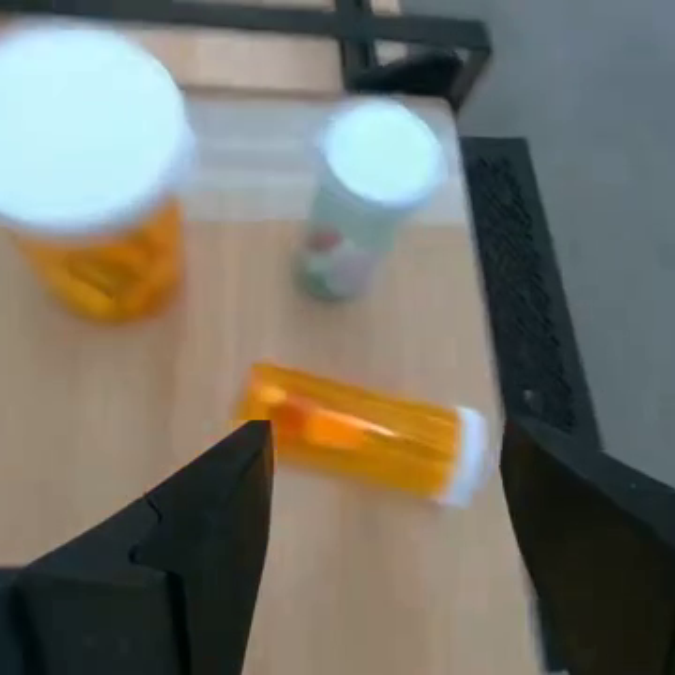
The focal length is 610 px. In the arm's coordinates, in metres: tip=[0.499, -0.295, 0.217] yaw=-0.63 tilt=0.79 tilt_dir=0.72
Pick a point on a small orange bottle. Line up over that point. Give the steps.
Small orange bottle: at (360, 430)
Where the gripper would land: (322, 494)
Error right in the image ≈ 0.010 m
Error up in the image ≈ 0.017 m
Image right, in the arm's axes = (cos(yaw), sin(yaw)) = (cos(-0.63), sin(-0.63)) = (0.808, -0.589)
Image up, in the arm's axes = (-sin(yaw), cos(yaw)) = (0.589, 0.808)
Move = error right × image right + error up × image up = 0.010 × (0.808, -0.589) + 0.017 × (0.589, 0.808) = (0.018, 0.008) m
Target = tip + move = (0.499, -0.295) + (0.018, 0.008) = (0.517, -0.287) m
Length of the move = √(0.018² + 0.008²) = 0.01970 m
Already lined up (within 0.02 m)? 0.01970 < 0.02, so yes
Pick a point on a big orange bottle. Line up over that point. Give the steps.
Big orange bottle: at (81, 179)
Where the gripper would land: (322, 494)
Error right in the image ≈ -0.059 m
Error up in the image ≈ 0.041 m
Image right, in the arm's axes = (cos(yaw), sin(yaw)) = (cos(-0.63), sin(-0.63)) = (0.808, -0.589)
Image up, in the arm's axes = (-sin(yaw), cos(yaw)) = (0.589, 0.808)
Move = error right × image right + error up × image up = -0.059 × (0.808, -0.589) + 0.041 × (0.589, 0.808) = (-0.024, 0.068) m
Target = tip + move = (0.499, -0.295) + (-0.024, 0.068) = (0.475, -0.227) m
Length of the move = √((-0.024)² + 0.068²) = 0.072 m
Already lined up (within 0.02 m)? 0.072 ≥ 0.02, so no
